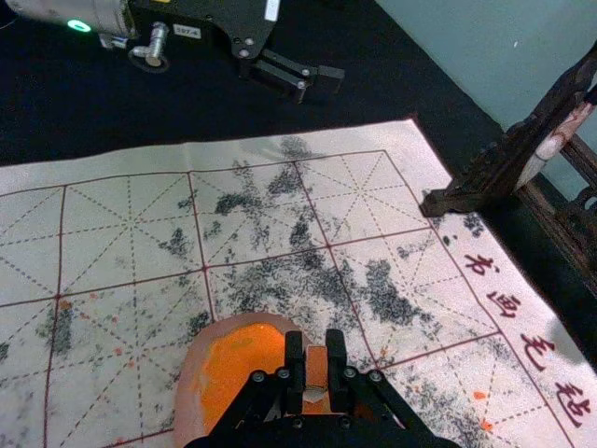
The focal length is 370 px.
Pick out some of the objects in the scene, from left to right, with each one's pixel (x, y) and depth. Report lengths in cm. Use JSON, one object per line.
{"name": "calligraphy practice cloth", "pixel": [112, 264], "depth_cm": 26.5}
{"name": "plate with orange paint", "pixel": [221, 358], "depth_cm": 22.0}
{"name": "dark carved wooden stand", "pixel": [492, 175], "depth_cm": 29.7}

